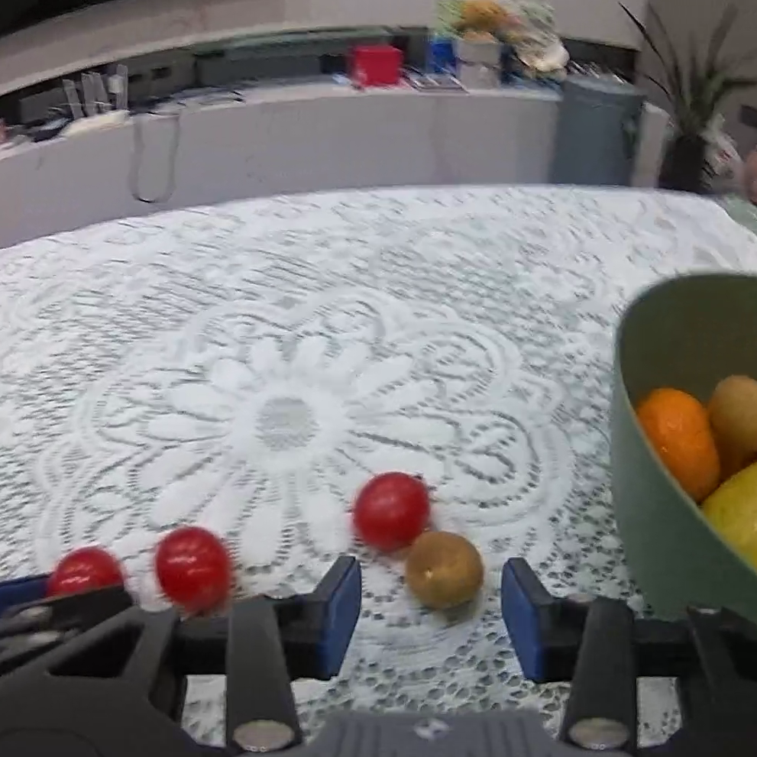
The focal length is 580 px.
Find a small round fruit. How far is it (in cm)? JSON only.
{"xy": [443, 570], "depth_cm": 18.7}
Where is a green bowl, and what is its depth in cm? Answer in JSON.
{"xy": [690, 332], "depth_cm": 22.8}
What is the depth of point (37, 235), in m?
1.40
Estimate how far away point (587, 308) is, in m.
0.35
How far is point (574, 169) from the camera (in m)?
1.47
